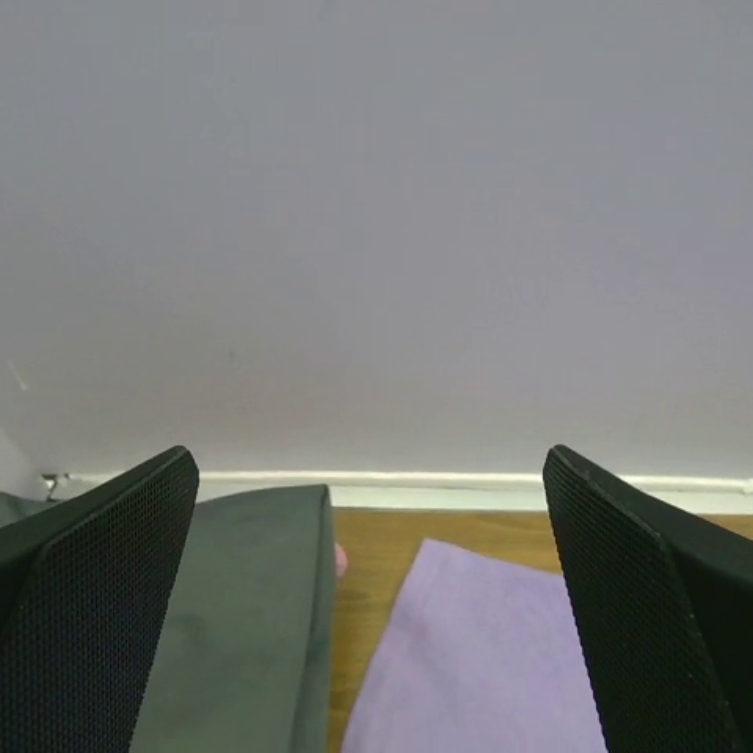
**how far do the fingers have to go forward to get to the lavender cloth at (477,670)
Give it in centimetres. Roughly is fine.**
3 cm more.

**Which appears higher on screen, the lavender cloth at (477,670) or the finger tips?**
In the image, the finger tips appear higher than the lavender cloth at (477,670).

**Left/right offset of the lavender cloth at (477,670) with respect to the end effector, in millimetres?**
For the lavender cloth at (477,670): 62 mm to the right.

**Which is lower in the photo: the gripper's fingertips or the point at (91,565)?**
The point at (91,565) is lower in the photo.

